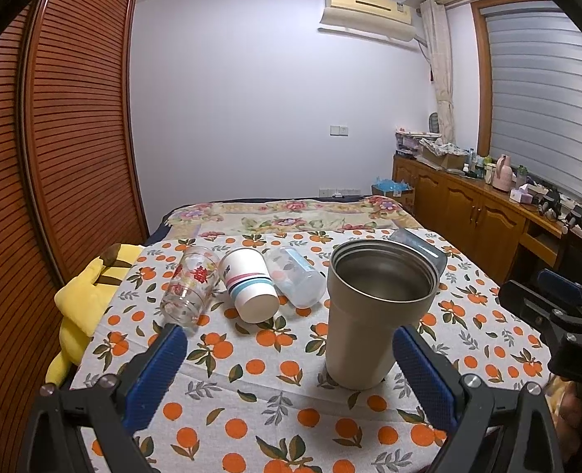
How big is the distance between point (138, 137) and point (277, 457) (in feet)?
8.080

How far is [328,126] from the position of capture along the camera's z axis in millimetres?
2131

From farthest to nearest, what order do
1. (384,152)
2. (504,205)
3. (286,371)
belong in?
(384,152)
(504,205)
(286,371)

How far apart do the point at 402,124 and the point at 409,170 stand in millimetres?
543

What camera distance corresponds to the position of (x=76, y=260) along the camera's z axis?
2.070 ft

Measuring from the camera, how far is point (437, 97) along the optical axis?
1.793 m

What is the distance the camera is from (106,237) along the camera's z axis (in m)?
0.854

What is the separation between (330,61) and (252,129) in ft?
3.117

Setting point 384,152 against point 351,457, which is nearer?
point 351,457

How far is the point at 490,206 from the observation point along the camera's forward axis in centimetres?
119.5

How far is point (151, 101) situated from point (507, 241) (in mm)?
2829

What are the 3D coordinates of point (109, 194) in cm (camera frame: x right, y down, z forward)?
(-79.0, -19.7, 89.5)

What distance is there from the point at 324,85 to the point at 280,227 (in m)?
1.540

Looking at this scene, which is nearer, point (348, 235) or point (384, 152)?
point (348, 235)

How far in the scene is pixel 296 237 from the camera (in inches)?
20.51

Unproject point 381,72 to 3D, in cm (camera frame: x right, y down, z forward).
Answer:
(85.3, -157.3, 194.2)

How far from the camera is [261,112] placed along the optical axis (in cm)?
199.8

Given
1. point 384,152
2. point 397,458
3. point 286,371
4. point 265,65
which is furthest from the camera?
point 384,152

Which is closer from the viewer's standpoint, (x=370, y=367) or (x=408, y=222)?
(x=370, y=367)

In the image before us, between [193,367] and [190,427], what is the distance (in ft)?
0.244

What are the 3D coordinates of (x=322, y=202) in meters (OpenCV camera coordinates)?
(0.191, -0.208, 1.546)

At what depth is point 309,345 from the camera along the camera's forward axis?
274mm

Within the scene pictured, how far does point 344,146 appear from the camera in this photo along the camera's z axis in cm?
222.7
